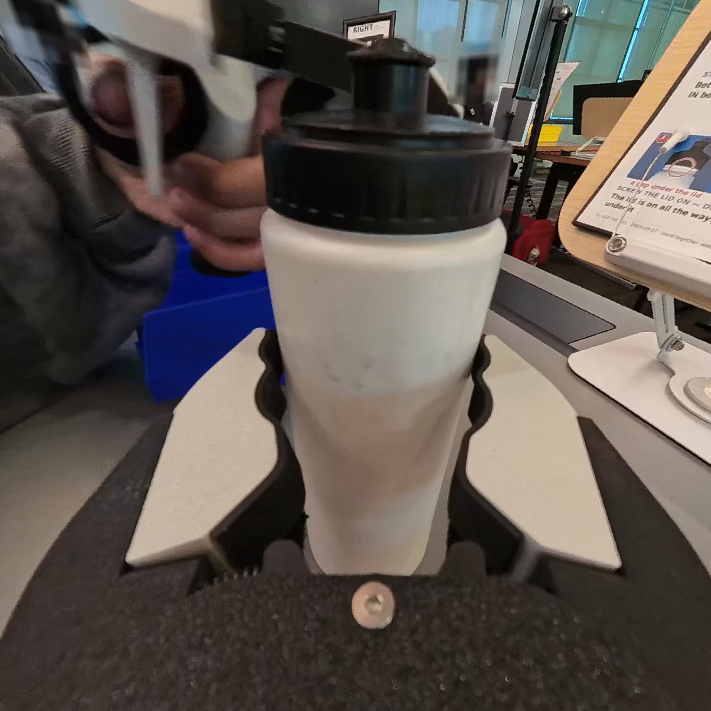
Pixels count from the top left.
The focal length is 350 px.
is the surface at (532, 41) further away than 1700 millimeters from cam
No

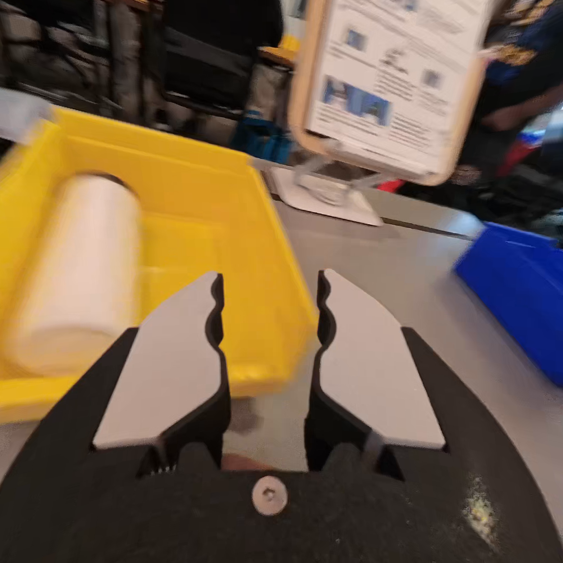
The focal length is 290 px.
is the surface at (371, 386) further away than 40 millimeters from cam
Yes

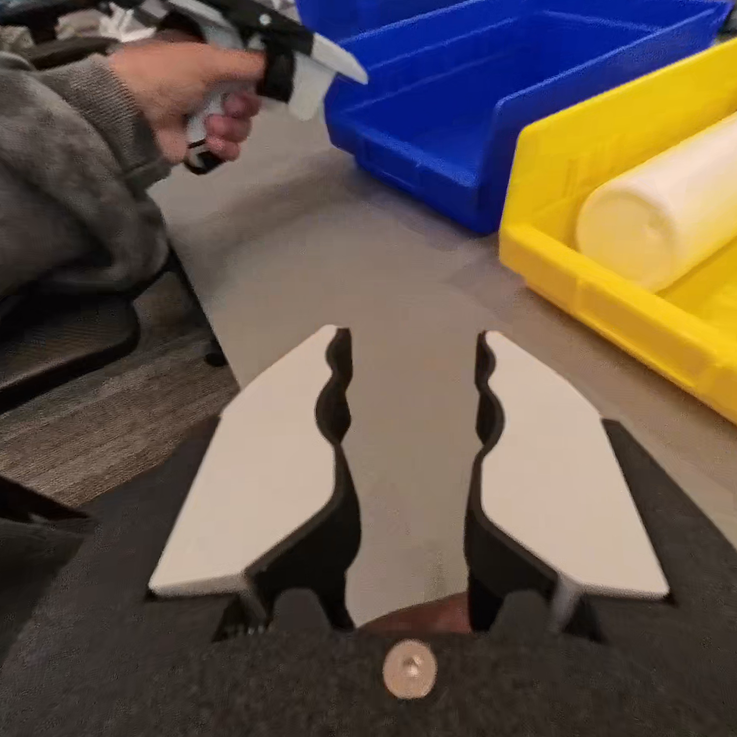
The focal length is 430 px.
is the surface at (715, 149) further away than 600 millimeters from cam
No

